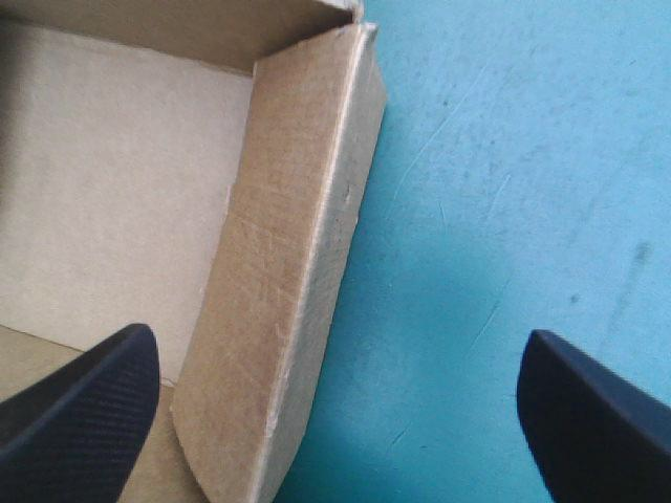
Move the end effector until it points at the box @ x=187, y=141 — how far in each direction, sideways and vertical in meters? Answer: left by 0.085, up by 0.014
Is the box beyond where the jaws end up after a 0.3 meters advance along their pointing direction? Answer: no
